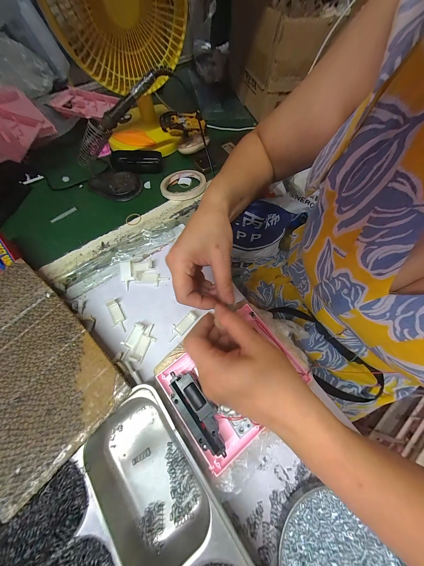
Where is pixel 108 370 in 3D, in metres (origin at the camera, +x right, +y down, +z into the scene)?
(-0.135, 0.114, 0.253)

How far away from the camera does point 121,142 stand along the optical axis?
463 millimetres

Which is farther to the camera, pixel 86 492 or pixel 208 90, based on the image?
pixel 208 90

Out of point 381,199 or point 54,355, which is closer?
point 381,199

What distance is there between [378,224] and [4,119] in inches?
28.50

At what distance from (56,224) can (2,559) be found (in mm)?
457

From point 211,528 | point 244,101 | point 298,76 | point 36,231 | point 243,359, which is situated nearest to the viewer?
point 243,359

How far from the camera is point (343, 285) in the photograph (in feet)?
0.69

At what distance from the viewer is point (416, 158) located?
0.14 m

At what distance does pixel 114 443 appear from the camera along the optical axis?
255mm

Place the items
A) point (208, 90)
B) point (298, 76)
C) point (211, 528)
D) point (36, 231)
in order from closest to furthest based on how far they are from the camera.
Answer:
point (211, 528) < point (36, 231) < point (298, 76) < point (208, 90)

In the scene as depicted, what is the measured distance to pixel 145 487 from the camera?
0.773 feet

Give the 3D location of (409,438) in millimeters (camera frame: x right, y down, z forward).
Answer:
(547, 431, 535)

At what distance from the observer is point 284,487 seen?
245 millimetres

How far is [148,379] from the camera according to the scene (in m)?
0.29

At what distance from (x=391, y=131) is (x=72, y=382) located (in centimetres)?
41.7

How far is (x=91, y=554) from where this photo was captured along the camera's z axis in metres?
0.19

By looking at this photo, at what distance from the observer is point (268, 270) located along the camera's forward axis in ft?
1.46

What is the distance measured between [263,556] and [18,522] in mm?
266

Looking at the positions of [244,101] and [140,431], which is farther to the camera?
[244,101]

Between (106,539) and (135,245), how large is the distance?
37.5cm

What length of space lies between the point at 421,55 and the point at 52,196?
1.868ft

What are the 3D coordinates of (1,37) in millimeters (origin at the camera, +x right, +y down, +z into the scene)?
(-527, -614, 485)
